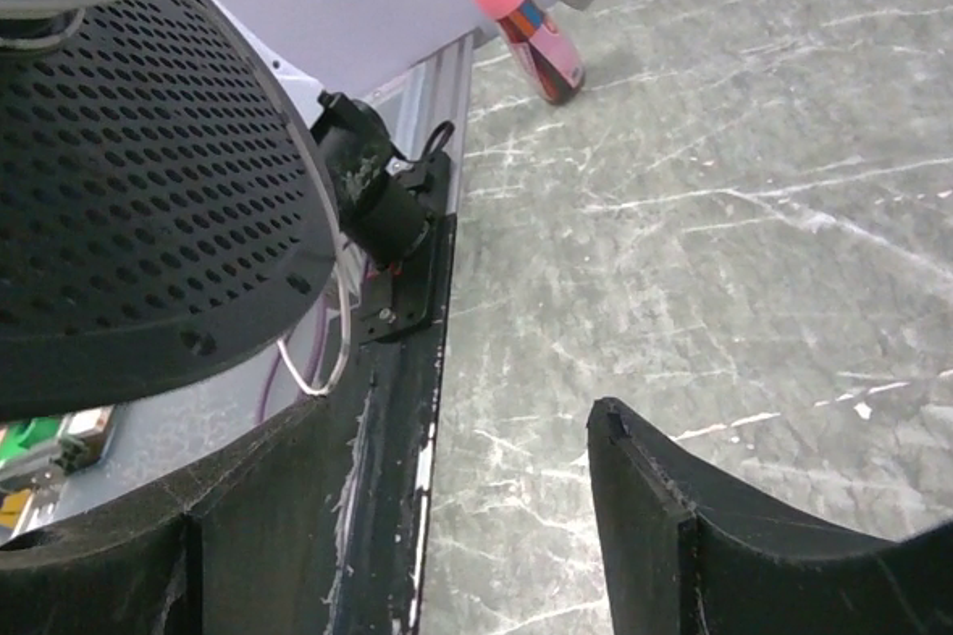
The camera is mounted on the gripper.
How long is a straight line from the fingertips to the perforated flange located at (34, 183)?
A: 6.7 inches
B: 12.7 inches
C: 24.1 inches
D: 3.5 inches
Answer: D
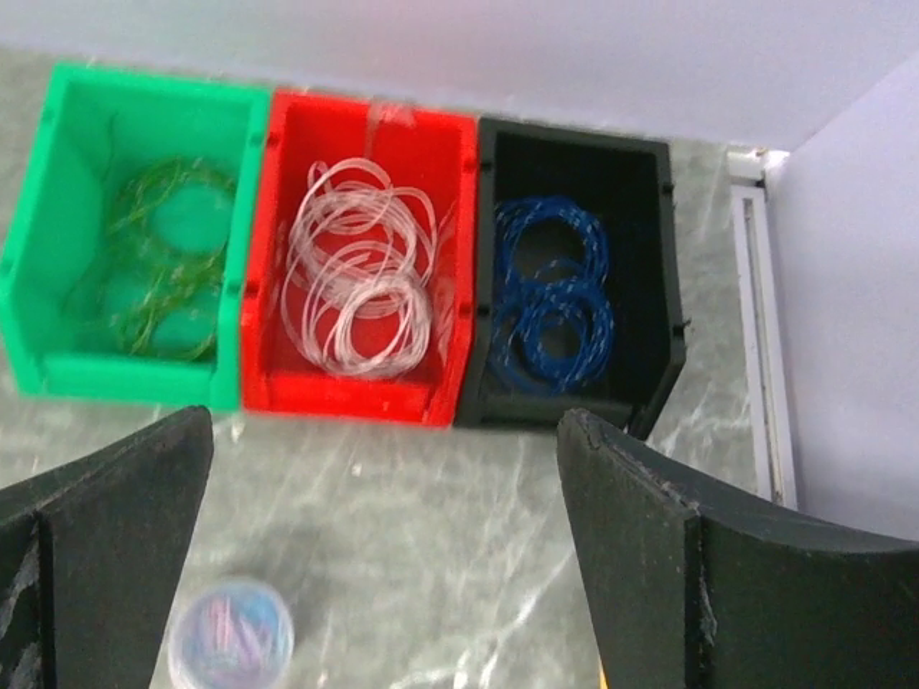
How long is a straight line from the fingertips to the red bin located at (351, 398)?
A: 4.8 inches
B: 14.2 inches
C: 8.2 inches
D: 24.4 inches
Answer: C
